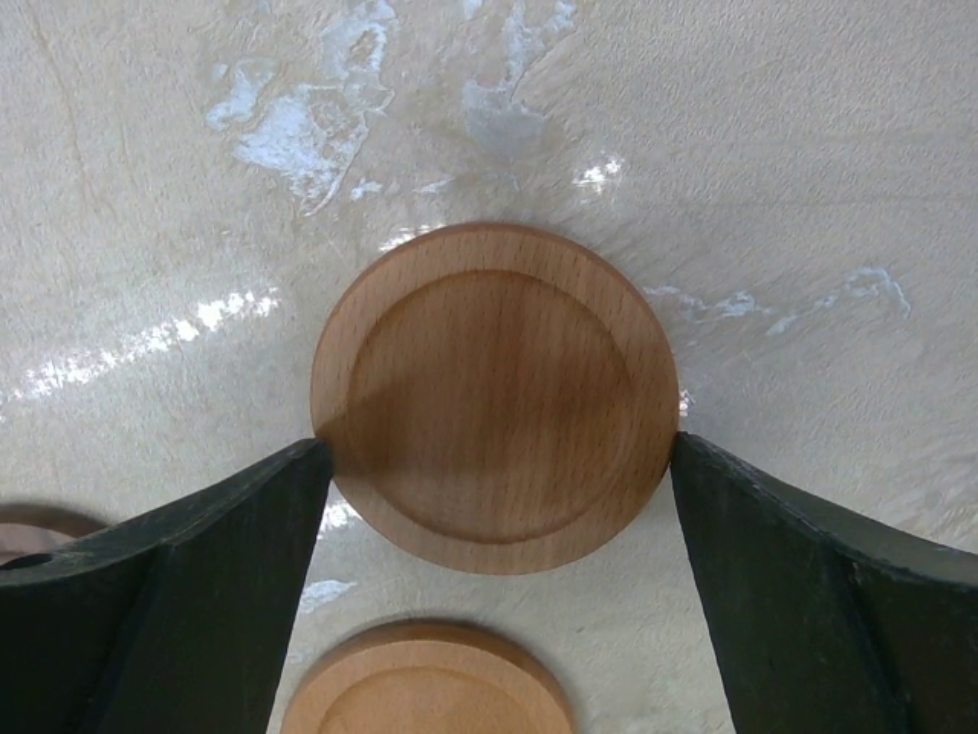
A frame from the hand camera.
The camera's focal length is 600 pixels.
how wide the orange coaster located at x=497, y=390 is (centimeters)? Round it. Answer: roughly 9 centimetres
What's the camera depth reading for the orange coaster located at x=497, y=390 (centimeters)? Round it. Answer: The depth is 15 centimetres.
